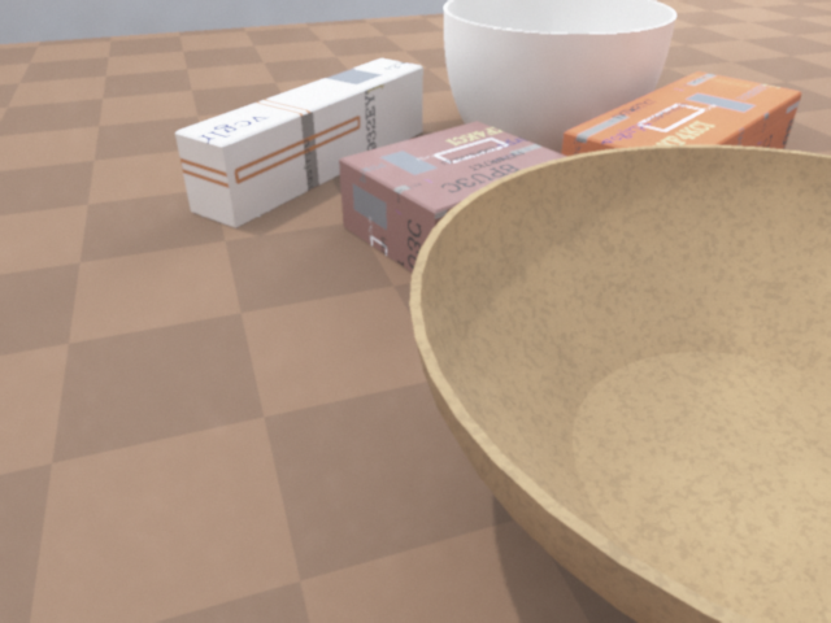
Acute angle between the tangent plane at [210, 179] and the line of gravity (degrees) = 0
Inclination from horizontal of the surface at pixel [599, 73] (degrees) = 85
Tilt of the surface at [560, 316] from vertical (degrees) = 48
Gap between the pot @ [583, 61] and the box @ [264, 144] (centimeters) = 1.3
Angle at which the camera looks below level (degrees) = 34
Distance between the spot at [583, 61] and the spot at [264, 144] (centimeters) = 14.6
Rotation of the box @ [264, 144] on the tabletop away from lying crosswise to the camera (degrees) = 56
